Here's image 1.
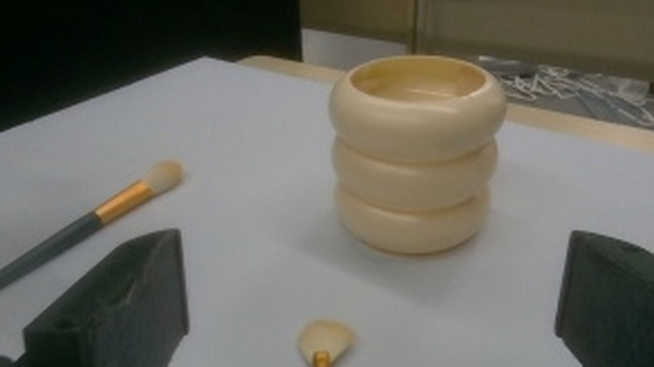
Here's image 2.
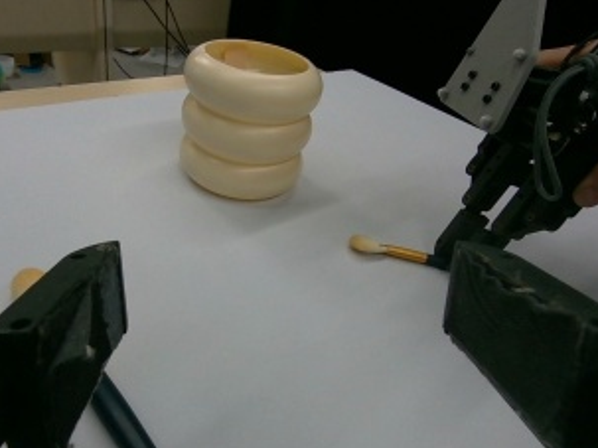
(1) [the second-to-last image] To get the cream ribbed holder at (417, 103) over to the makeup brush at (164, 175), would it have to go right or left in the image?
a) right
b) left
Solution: b) left
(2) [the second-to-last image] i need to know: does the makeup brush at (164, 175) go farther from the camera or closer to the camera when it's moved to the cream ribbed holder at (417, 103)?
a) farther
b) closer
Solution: b) closer
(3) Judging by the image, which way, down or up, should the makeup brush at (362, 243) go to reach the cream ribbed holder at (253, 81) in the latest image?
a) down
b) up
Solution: b) up
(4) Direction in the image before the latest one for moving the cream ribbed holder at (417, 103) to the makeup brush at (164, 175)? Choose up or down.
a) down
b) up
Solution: a) down
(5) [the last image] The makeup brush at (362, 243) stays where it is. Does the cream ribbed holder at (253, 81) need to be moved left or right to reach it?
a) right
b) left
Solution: a) right
